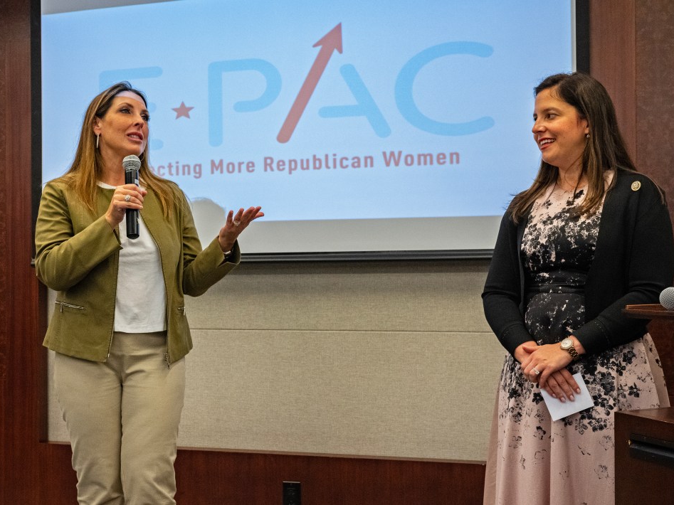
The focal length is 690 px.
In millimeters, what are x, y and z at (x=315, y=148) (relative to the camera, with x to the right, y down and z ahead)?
(-88, -428, 2829)

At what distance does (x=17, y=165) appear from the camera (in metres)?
3.07

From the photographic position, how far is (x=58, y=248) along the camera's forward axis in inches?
77.0

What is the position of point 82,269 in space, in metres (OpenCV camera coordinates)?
(-0.71, 0.05, 1.93)

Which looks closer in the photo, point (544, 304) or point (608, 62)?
point (544, 304)

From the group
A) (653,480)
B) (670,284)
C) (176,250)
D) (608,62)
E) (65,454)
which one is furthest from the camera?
(65,454)

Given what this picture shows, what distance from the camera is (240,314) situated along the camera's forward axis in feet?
9.54

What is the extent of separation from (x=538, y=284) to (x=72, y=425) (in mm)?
1360

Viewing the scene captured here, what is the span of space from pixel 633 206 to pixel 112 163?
1524 mm

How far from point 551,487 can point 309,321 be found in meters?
1.37

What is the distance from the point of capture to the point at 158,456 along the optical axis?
2010 millimetres

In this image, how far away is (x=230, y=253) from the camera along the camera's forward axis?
221 cm

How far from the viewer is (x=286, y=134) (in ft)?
9.38

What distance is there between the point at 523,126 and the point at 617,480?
5.29 ft

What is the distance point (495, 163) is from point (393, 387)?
97 cm

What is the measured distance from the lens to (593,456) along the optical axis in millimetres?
1627

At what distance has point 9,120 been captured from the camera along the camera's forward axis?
3.08 meters

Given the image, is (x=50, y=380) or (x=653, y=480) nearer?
(x=653, y=480)

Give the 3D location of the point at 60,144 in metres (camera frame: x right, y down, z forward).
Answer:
(-1.22, -0.48, 3.05)

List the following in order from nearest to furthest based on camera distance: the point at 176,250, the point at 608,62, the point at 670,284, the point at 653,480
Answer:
the point at 653,480 → the point at 670,284 → the point at 176,250 → the point at 608,62

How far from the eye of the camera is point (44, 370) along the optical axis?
3055 mm

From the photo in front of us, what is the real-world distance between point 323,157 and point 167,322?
107 centimetres

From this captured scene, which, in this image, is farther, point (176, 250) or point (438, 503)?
point (438, 503)
